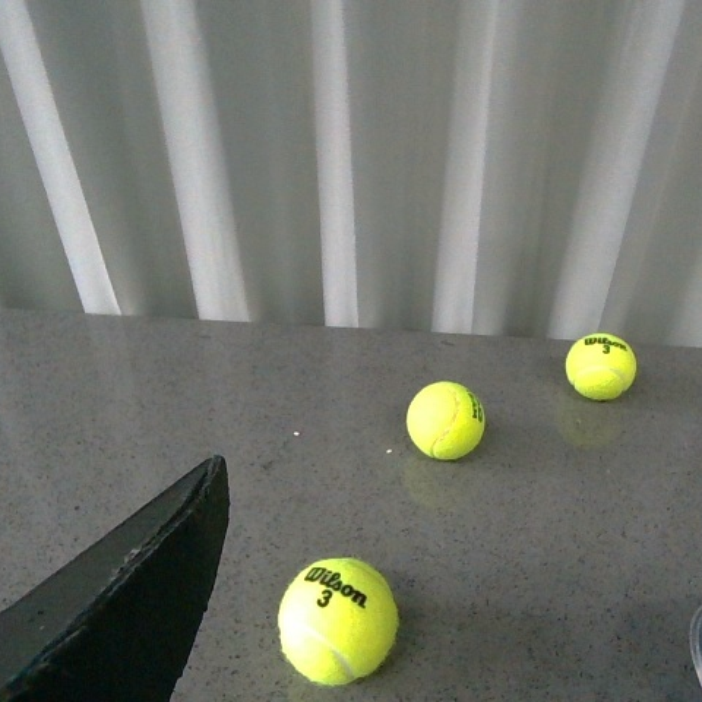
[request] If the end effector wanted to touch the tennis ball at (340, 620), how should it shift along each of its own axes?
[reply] left by 4.5 centimeters / down by 20.7 centimeters / forward by 12.2 centimeters
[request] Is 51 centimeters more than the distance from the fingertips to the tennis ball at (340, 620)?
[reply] yes
